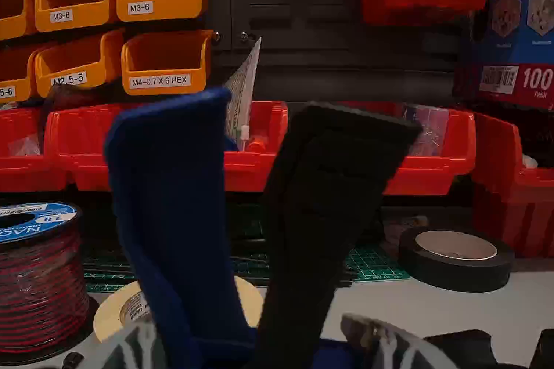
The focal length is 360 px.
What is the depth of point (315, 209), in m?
0.089
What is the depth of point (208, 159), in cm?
9.0
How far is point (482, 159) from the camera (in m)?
0.334
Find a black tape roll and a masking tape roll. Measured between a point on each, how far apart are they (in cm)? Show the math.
Black tape roll: at (446, 259), depth ≈ 31.7 cm
Masking tape roll: at (126, 304), depth ≈ 24.7 cm
Difference across the image ≈ 26.3 cm
Depth difference = 31.7 − 24.7 = 7.0 cm
Total distance = √(difference across the image² + depth difference²) = √(26.3² + 7.0²) = 27.2 cm
